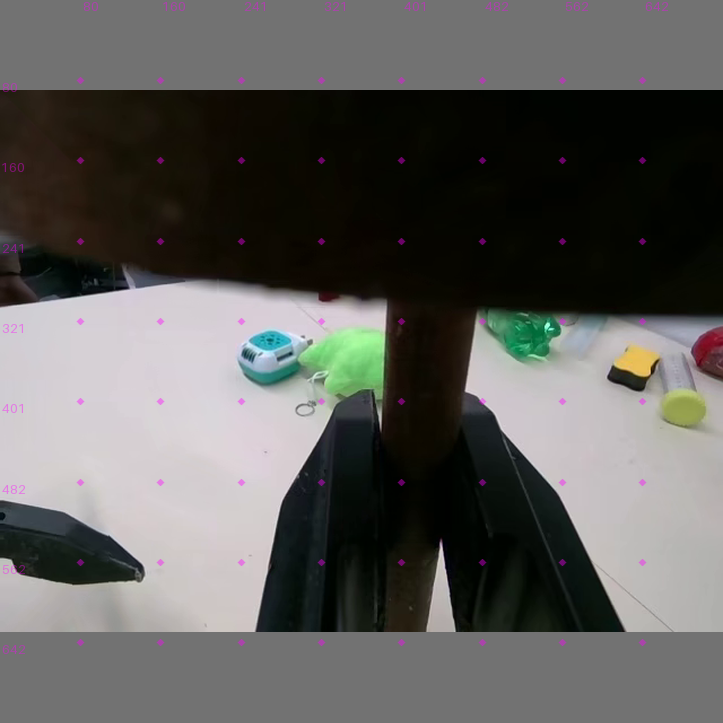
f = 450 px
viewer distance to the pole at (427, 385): 6.4 centimetres
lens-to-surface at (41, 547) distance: 16.8 centimetres
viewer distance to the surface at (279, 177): 4.3 centimetres
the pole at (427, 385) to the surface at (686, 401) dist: 44.9 centimetres
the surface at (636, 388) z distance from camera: 46.0 centimetres
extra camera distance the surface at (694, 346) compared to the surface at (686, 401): 10.2 centimetres
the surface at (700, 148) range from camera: 4.0 centimetres
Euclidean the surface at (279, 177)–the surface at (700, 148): 3.9 centimetres
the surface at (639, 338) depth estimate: 56.4 centimetres
